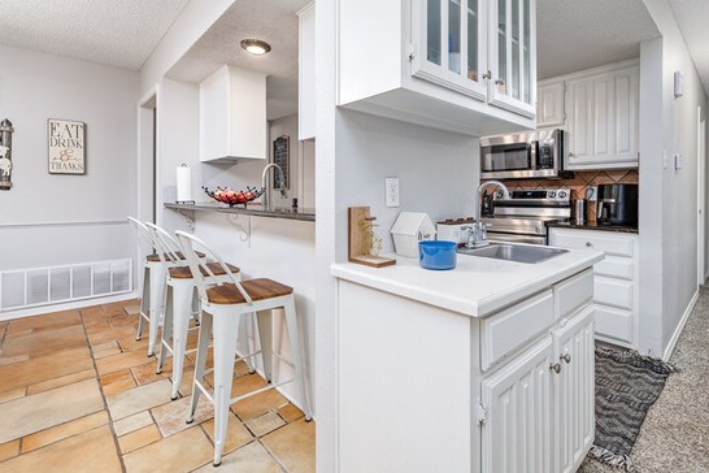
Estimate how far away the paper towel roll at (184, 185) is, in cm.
323.4
